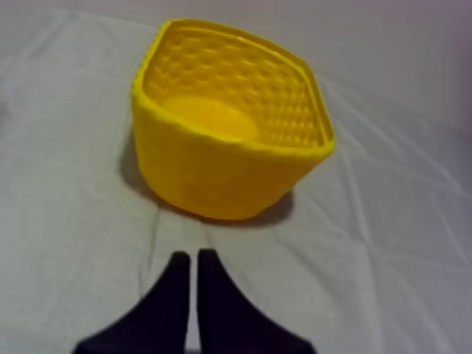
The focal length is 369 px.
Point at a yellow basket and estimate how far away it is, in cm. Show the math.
Location: (202, 180)
Opposite edges: (132, 79), (311, 169)
Span in the image = sqrt((311 - 132)^2 + (169 - 79)^2) = 200 px
Physical span: about 16.3 cm
Depth = focal length * physical span / span in the image = 369 * 16.3 / 200 = 30.1 cm
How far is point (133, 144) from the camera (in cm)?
38.6
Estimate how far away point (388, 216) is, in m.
0.42
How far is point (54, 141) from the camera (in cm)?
35.9
